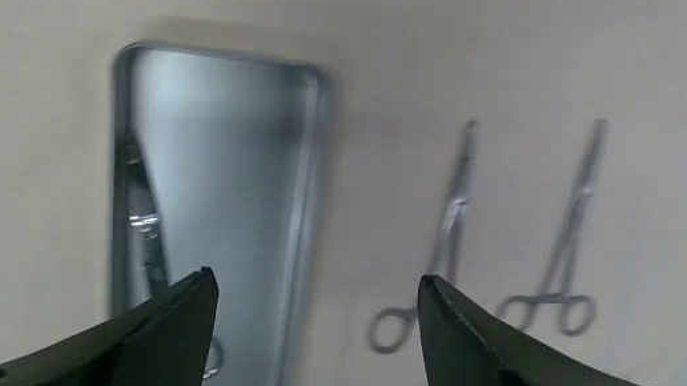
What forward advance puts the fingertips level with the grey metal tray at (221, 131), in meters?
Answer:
Approx. 0.105 m.
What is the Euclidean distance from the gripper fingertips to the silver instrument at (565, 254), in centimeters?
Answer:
Approx. 22.4 cm.
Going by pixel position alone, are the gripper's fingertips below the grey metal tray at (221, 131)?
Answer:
Yes.
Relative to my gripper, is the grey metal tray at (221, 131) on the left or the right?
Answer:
Left.
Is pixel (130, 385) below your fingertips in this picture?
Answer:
Yes.
